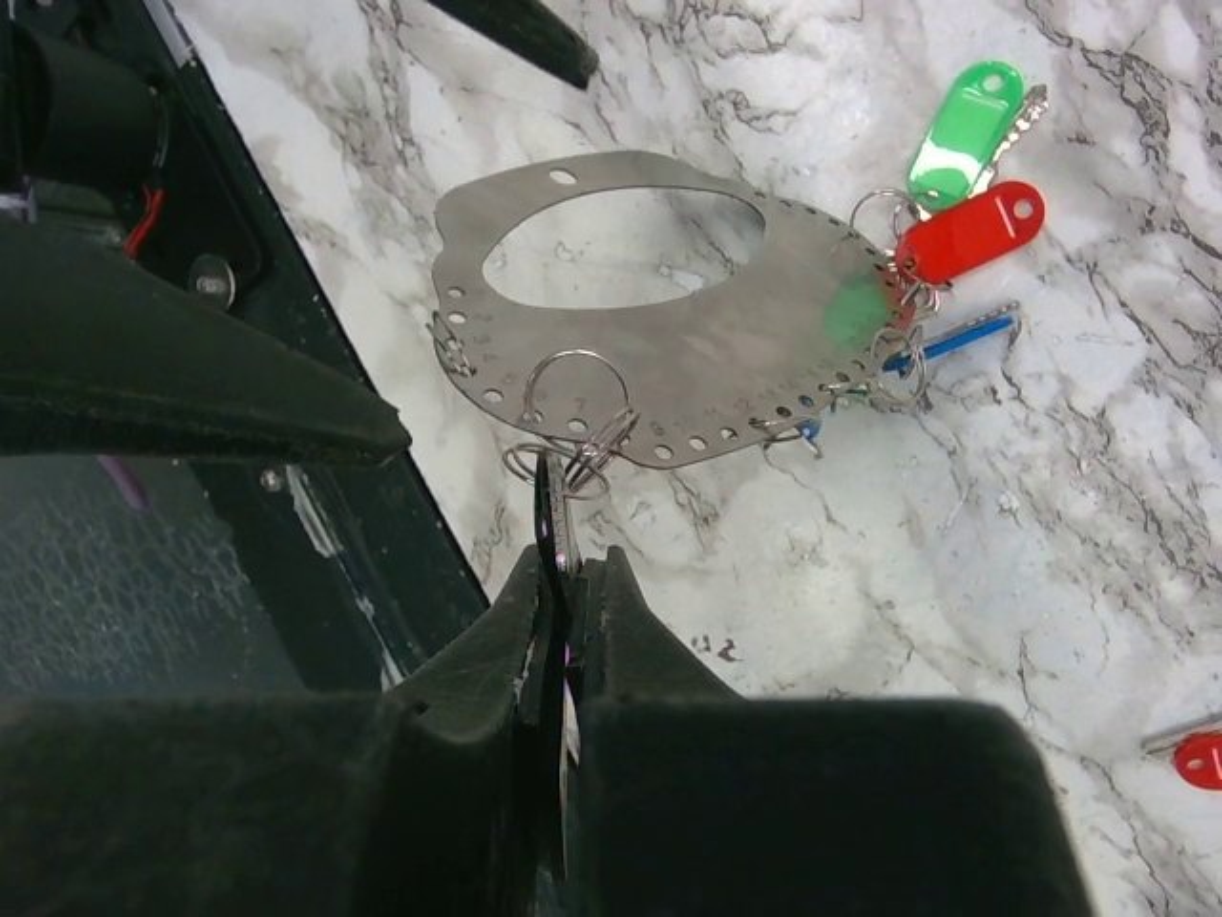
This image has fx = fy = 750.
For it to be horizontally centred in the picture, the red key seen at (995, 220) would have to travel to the left.
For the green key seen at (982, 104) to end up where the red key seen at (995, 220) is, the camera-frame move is 0.2cm right, 3.9cm down and 0.4cm back.
